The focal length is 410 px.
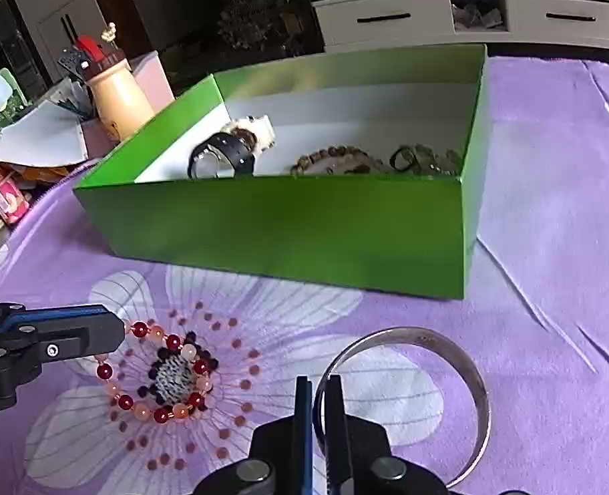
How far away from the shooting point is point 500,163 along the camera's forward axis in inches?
10.86

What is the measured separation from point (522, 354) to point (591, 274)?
6.9 centimetres

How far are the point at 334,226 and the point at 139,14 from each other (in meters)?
3.212

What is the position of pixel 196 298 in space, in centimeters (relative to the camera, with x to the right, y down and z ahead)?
(-7.0, 3.2, 25.8)

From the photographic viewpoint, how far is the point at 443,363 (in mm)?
176

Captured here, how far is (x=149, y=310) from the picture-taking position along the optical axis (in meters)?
0.263

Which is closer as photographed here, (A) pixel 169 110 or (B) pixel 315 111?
(A) pixel 169 110

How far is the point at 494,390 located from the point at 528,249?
9.3cm

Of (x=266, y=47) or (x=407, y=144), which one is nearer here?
(x=407, y=144)

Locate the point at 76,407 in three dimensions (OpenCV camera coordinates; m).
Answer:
(-0.145, 0.096, 0.215)

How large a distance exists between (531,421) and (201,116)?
385mm

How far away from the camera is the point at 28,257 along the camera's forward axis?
38.9 cm

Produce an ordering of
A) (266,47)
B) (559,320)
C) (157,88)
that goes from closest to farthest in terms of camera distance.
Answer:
(559,320)
(157,88)
(266,47)

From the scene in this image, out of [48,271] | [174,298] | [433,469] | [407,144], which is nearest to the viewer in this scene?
[433,469]

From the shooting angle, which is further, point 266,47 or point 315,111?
point 266,47

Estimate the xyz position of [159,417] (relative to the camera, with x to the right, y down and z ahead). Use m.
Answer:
(-0.078, 0.088, 0.196)

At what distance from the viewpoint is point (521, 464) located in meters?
0.130

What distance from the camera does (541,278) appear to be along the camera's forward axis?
19.3cm

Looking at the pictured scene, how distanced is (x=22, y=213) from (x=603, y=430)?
0.690m

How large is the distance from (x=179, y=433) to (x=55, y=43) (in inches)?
128.32

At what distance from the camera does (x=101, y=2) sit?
2.115 metres

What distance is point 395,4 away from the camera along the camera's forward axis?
5.008ft

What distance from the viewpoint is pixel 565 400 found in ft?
0.467
